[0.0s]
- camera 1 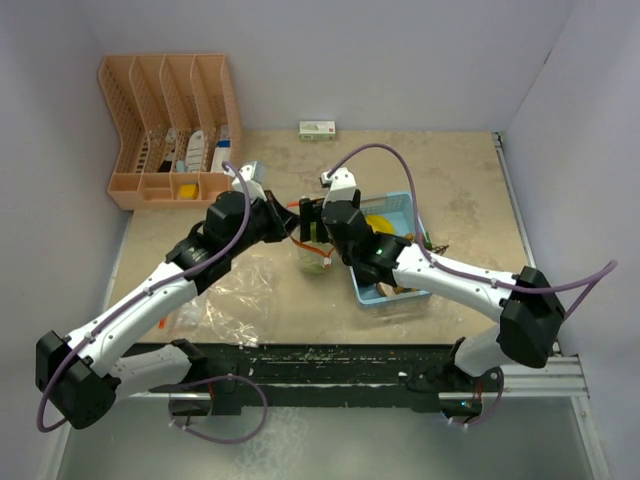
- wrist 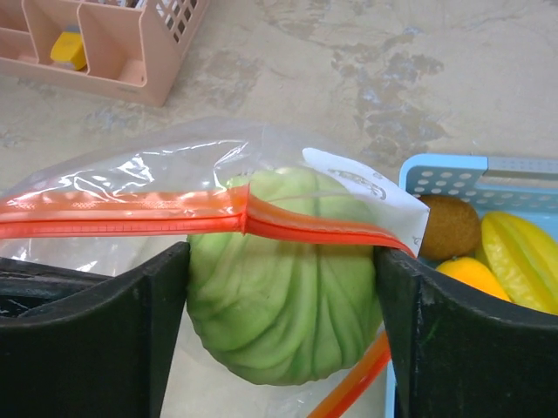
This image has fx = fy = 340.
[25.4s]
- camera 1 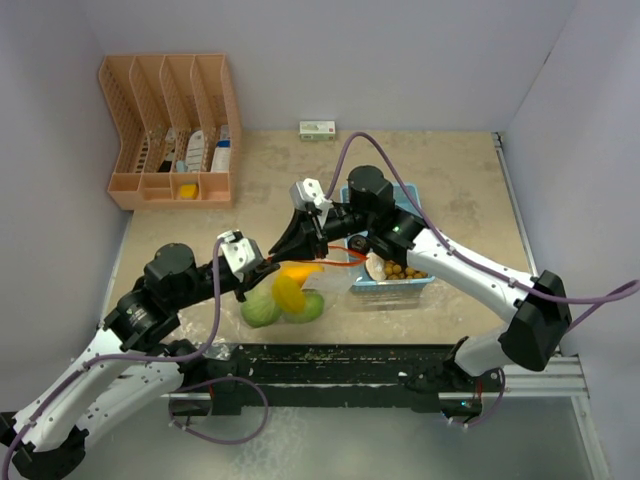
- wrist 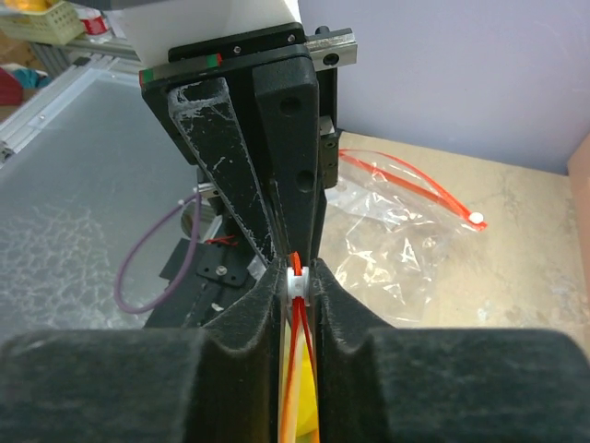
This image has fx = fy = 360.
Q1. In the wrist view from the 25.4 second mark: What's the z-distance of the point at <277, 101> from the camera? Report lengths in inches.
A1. about 4.7 inches

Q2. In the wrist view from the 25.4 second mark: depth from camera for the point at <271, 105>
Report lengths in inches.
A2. about 4.8 inches

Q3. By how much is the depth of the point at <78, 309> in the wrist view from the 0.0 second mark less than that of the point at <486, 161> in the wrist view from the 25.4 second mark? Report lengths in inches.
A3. 21.2 inches

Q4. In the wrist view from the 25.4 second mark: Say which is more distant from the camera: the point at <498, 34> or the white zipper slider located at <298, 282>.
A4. the point at <498, 34>

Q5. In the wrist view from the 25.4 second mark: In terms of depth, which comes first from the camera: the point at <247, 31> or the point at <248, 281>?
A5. the point at <247, 31>

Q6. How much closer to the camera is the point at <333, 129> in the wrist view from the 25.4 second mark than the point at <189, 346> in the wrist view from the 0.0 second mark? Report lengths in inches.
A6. 6.5 inches

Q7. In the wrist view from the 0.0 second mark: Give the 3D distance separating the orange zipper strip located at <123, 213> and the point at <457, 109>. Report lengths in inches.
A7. about 14.7 inches

